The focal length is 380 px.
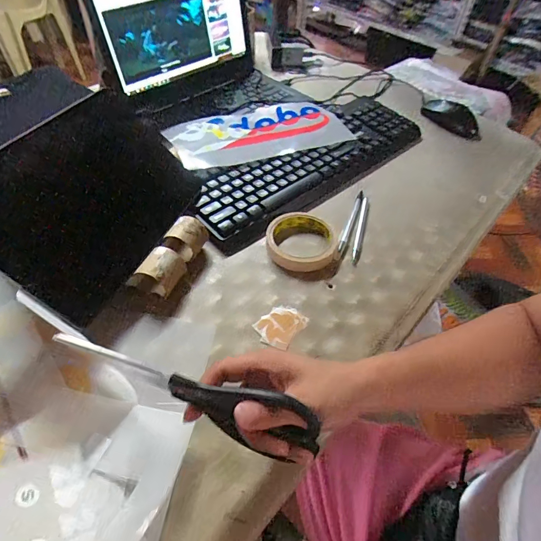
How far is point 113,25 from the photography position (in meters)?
0.562

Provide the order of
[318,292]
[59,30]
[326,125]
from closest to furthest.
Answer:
[318,292] < [326,125] < [59,30]

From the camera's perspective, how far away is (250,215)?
20.00 inches

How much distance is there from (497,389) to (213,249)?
1.131 feet

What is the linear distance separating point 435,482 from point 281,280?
315 millimetres

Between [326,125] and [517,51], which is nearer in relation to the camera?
[326,125]

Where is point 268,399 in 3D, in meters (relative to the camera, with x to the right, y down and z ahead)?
(-0.001, 0.086, 0.253)

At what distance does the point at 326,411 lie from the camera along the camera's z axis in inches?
10.44

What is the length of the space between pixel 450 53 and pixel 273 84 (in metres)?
2.199

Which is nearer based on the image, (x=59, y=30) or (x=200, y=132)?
(x=200, y=132)

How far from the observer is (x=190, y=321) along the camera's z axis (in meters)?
0.411

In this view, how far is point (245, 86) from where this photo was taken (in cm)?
74.2

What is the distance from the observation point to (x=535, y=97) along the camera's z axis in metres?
1.790

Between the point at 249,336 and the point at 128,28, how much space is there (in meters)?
0.513

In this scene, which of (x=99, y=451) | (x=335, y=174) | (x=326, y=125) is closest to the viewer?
(x=99, y=451)

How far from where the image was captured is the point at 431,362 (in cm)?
33.1

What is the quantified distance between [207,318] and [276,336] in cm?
7.9

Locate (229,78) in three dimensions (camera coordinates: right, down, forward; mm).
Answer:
(-80, -374, 735)

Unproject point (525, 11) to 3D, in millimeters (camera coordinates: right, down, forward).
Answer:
(1432, -1457, 2126)

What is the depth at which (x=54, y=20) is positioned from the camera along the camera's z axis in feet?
5.940

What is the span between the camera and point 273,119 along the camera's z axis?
0.661 m

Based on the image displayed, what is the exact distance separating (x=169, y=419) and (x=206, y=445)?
0.128 ft

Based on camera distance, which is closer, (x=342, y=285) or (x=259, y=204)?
(x=342, y=285)
